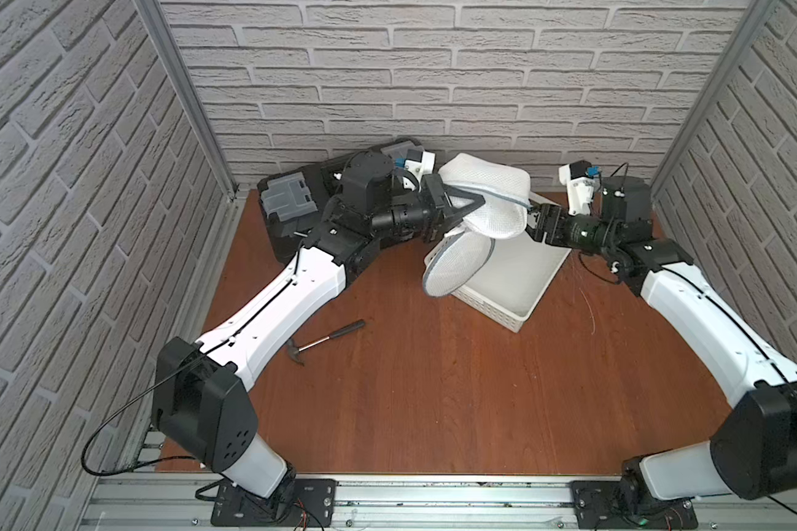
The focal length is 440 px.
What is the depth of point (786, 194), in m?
0.813
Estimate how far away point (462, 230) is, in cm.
72.4
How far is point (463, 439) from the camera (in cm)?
82.8
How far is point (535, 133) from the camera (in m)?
1.130
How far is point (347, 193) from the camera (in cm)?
58.0
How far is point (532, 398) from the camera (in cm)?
87.6
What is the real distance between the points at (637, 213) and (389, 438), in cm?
58.2
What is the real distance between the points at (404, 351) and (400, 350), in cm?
1.0
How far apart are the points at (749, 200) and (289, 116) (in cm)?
103.3
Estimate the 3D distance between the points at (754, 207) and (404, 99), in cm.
77.5
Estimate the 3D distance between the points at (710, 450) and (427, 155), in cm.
53.2
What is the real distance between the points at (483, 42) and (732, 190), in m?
0.628
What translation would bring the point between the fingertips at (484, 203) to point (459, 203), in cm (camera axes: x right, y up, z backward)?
-3.9, 0.0, 0.1
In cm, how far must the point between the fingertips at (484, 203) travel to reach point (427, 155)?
12.2
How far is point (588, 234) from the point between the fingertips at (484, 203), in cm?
17.0
